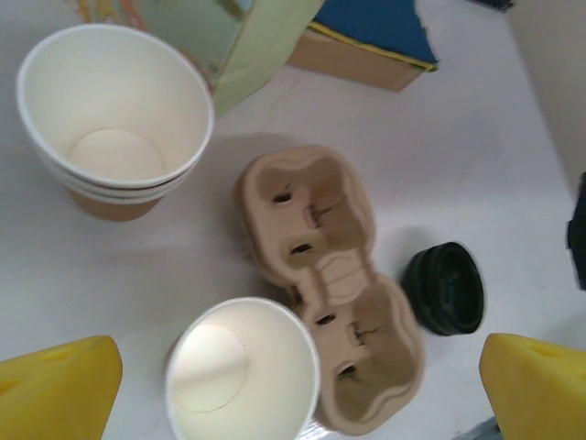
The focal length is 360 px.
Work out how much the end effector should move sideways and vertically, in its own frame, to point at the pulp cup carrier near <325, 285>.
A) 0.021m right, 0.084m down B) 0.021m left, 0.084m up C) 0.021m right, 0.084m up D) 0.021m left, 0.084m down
A
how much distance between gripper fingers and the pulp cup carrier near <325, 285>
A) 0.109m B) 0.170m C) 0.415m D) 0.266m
B
